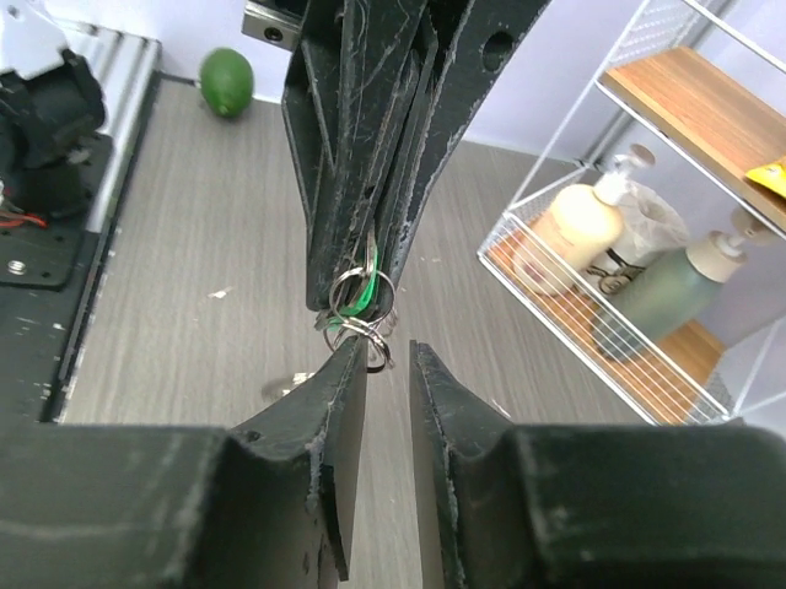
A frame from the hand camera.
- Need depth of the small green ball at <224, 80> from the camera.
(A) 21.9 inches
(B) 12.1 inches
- (A) 21.9 inches
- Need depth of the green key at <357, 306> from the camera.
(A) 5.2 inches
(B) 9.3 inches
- (A) 5.2 inches
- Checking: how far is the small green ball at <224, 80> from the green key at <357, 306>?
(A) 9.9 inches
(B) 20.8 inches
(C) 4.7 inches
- (B) 20.8 inches
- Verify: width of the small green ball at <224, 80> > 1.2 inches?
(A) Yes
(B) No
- (A) Yes
